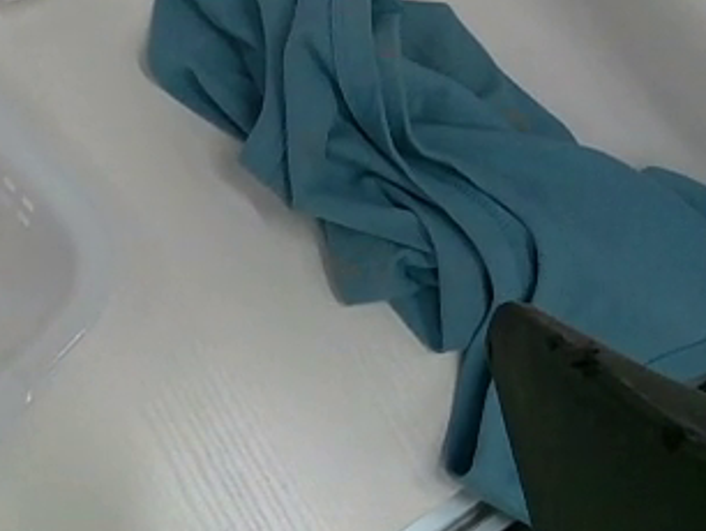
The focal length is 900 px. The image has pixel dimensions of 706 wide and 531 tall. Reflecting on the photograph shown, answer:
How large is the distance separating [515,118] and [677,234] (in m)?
0.095

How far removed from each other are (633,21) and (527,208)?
193 millimetres

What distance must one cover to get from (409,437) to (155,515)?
127 mm

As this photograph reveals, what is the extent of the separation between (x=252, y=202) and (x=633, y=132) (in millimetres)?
227

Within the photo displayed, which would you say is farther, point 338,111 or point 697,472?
point 338,111

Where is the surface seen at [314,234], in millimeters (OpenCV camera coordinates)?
(-20, -16, 457)

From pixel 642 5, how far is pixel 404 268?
245 millimetres

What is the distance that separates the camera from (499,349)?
0.156m

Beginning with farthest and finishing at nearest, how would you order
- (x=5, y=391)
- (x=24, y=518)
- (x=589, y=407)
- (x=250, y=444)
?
(x=250, y=444)
(x=24, y=518)
(x=5, y=391)
(x=589, y=407)

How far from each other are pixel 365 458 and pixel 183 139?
18.0 centimetres

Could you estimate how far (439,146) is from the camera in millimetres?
433

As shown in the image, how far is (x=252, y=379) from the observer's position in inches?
16.95

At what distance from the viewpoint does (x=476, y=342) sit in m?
0.459

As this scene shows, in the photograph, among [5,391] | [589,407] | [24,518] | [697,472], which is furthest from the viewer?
[24,518]

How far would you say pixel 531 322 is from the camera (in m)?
0.141

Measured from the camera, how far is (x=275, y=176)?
422 millimetres

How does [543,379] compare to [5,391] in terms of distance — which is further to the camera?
[5,391]

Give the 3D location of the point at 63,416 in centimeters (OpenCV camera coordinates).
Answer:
(-13.2, 6.9, 40.0)

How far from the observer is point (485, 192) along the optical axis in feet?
1.393

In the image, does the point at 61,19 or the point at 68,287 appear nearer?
the point at 68,287

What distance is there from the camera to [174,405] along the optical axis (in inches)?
16.40

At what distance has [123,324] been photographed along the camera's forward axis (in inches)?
16.46

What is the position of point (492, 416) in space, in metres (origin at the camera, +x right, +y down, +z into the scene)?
(0.064, 0.070, 0.438)
